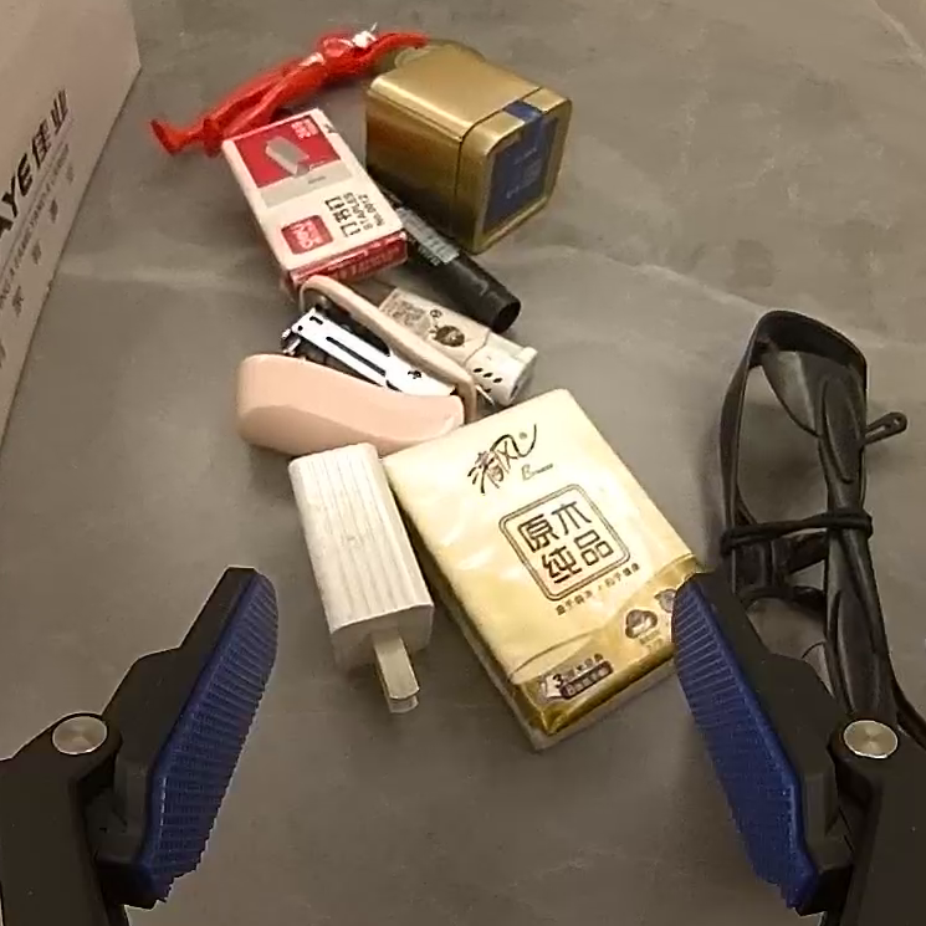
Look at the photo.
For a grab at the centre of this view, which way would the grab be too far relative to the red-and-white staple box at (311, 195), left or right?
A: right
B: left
A
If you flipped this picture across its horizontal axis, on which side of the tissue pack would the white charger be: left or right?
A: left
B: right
A
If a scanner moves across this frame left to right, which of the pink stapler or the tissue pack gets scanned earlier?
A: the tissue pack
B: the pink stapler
B
